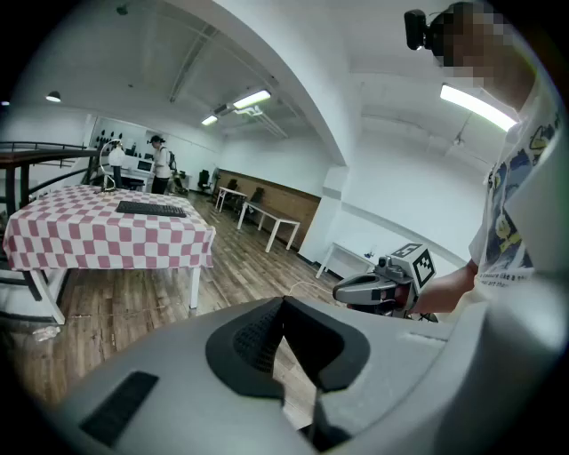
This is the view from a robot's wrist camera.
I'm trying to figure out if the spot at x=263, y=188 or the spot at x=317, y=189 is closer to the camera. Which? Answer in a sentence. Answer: Looking at the spot at x=263, y=188 and the spot at x=317, y=189, the camera sits closer to the spot at x=317, y=189.
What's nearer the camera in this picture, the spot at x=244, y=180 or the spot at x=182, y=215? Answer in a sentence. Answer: Comparing how far the spot at x=244, y=180 and the spot at x=182, y=215 are from the camera, the nearer is the spot at x=182, y=215.
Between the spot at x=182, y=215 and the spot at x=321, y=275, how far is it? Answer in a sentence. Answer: Taking depth into account, the spot at x=321, y=275 and the spot at x=182, y=215 are 2.61 m apart.
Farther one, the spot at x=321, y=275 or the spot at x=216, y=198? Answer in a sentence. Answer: Between the spot at x=321, y=275 and the spot at x=216, y=198, the object deeper in the scene is the spot at x=216, y=198.
